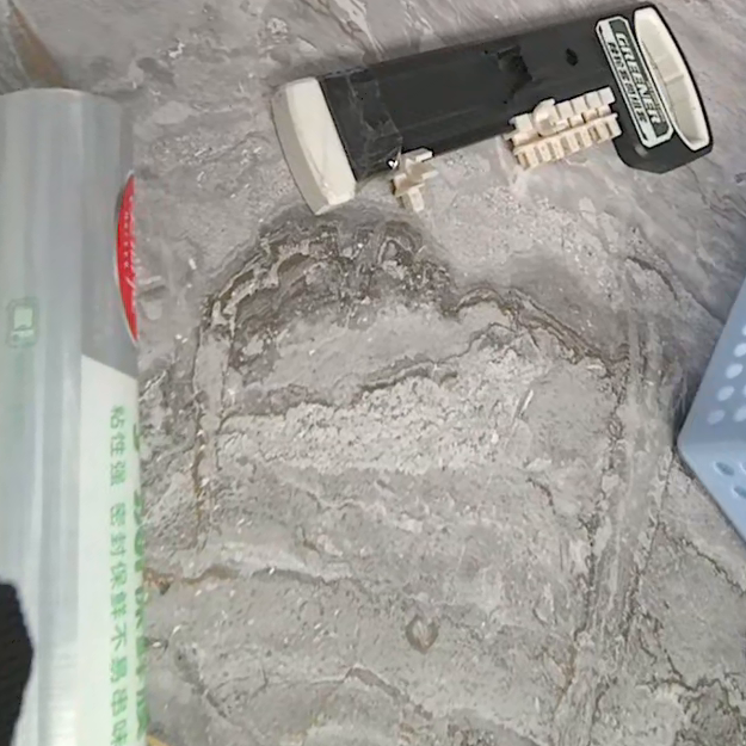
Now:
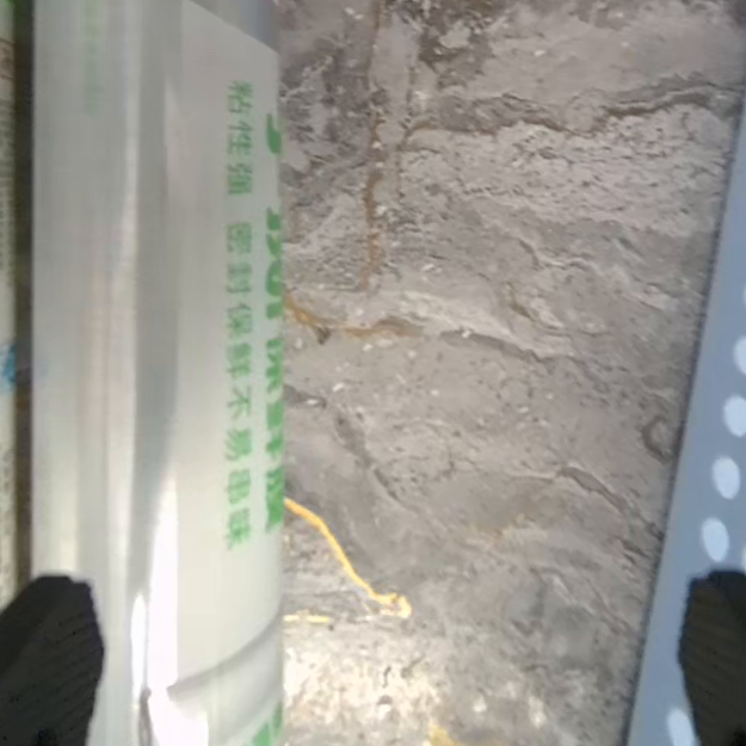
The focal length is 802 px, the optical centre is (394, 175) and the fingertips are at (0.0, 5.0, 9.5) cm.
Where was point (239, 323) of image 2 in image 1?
[119, 577]
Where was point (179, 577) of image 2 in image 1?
out of view
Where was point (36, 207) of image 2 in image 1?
out of view
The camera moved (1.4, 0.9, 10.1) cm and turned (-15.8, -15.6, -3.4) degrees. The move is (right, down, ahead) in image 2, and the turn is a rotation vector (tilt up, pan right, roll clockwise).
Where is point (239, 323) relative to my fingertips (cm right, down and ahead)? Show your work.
Match in image 1: (119, 577)
Lens distortion: small
With the camera's turn undone = (119, 577) rotated by (15.8, 15.6, 3.4) degrees = (348, 306)
Parallax in x = 348 - 239 = 109 px
Pixels from centre = 348 - 394 = -46 px
Depth = (focal length × move right - pixels from centre × move ahead) / parallax = (802 × 1.4 - (-46) × 10.1) / 109 = (1122.8 - (-464.6)) / 109 = 1587.4 / 109 = 14.6 cm
Right of the camera ≈ -2.8 cm
Down from the camera ≈ 2.5 cm
From the fingertips = (right, down, depth) - fingertips = (-2.8, 2.5, 14.6) - (0.0, 5.0, 9.5) = (-2.8, -2.5, 5.1) cm
Between the fingers? no
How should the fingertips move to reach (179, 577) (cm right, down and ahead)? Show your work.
Match in image 1: out of view, so can't triangulate
Depth ≈ 14.1 cm
Right of the camera ≈ -3.8 cm
Down from the camera ≈ 6.6 cm
From the fingertips = (right, down, depth) - fingertips = (-3.8, 6.6, 14.1) - (0.0, 5.0, 9.5) = (-3.8, 1.6, 4.6) cm
Between the fingers? no
